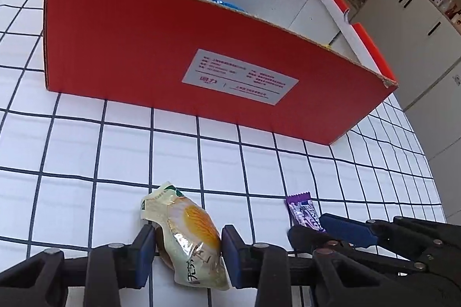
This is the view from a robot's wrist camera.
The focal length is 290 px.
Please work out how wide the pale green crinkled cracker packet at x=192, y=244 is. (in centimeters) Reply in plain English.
For the pale green crinkled cracker packet at x=192, y=244, the width is 3.4 cm.
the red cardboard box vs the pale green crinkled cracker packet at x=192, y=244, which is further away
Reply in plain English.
In terms of distance to the camera, between the red cardboard box and the pale green crinkled cracker packet at x=192, y=244 the larger belongs to the red cardboard box.
